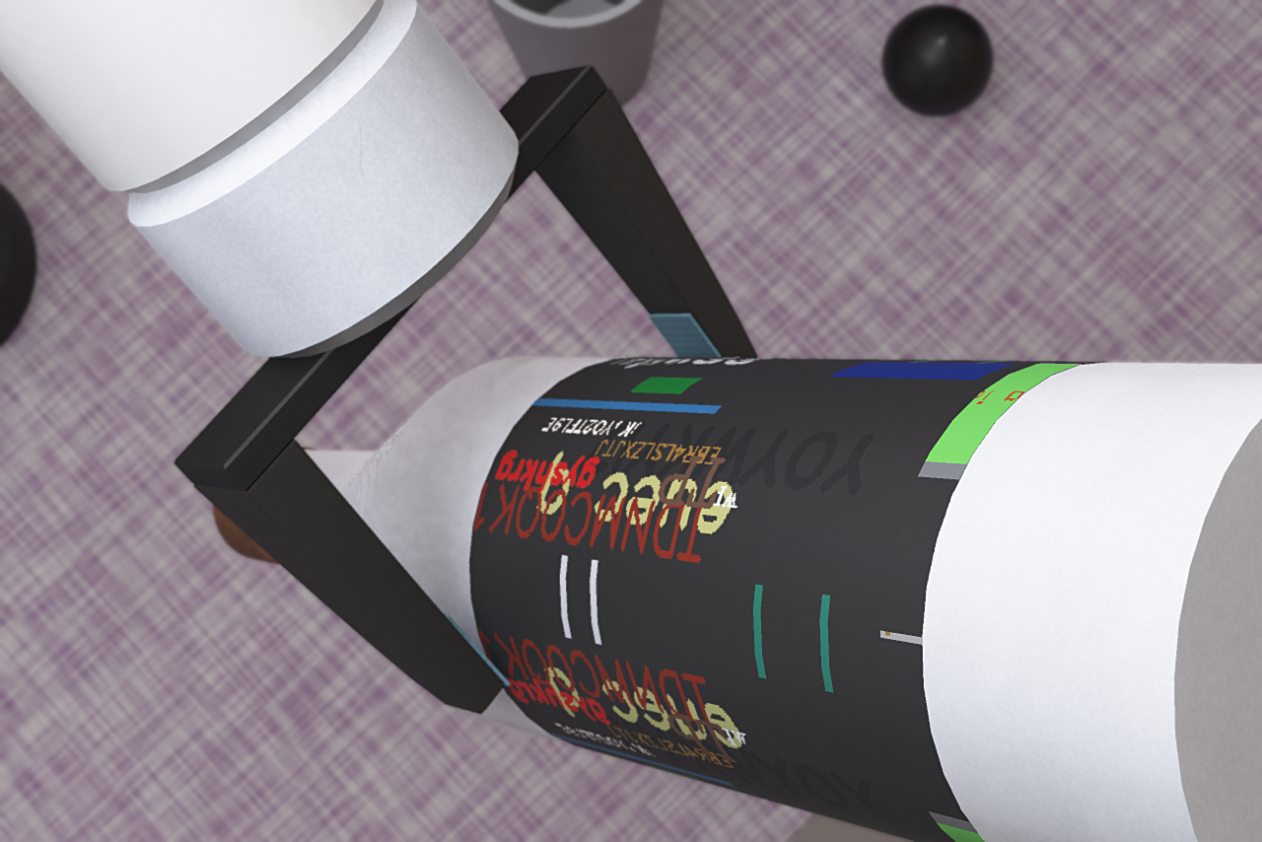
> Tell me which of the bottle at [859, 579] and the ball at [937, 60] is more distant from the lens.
The ball lies farther out.
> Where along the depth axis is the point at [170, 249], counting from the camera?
About 30.3cm from the camera.
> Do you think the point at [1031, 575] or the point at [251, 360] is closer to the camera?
The closer one is the point at [1031, 575].
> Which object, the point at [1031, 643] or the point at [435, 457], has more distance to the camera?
Farther: the point at [435, 457]
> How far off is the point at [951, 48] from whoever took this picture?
The camera is 65.4cm from the point at [951, 48].
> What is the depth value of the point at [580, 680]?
It's roughly 32.1cm from the lens.
